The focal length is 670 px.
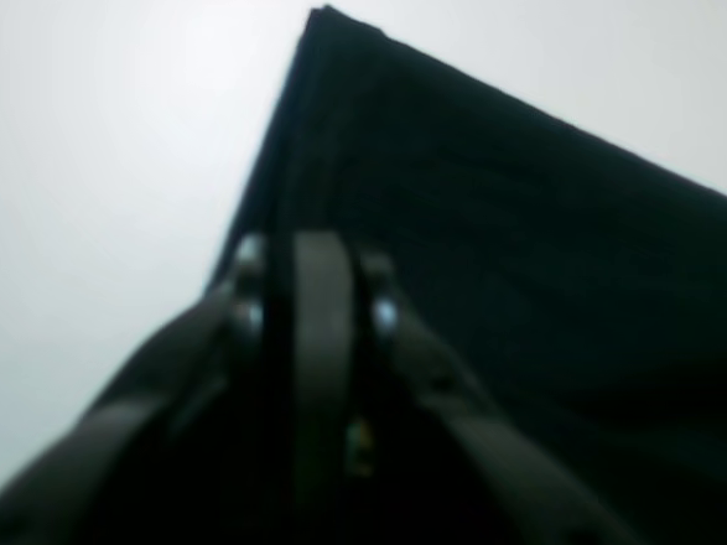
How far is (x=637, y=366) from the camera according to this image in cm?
18.6

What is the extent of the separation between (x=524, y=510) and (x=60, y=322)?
0.381 ft

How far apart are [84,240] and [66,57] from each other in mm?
45

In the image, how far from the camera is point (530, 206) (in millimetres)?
183

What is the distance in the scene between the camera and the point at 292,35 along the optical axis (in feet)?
0.58

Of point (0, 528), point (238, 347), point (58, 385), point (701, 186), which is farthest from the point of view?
point (701, 186)

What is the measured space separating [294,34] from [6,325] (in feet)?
0.33

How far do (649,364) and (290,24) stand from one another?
0.13 m

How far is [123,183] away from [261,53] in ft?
0.16

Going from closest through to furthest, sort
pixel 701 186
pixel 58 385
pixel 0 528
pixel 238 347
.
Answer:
pixel 0 528 < pixel 238 347 < pixel 58 385 < pixel 701 186

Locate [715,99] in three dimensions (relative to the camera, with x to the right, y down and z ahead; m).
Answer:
(0.100, -0.049, 0.209)

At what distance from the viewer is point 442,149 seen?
0.18 meters

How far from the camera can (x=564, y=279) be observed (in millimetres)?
183

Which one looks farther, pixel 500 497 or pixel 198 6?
pixel 198 6

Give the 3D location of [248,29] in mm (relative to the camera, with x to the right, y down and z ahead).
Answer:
(-30, -61, 173)

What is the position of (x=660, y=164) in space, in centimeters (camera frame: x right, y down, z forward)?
(8.1, -2.9, 19.8)

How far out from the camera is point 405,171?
0.17 meters

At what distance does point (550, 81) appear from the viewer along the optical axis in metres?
0.19

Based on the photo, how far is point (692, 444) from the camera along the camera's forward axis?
192 millimetres

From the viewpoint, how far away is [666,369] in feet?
0.62

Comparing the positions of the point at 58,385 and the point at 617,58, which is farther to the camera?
the point at 617,58

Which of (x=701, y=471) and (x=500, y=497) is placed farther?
(x=701, y=471)

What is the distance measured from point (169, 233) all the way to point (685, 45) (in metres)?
0.16
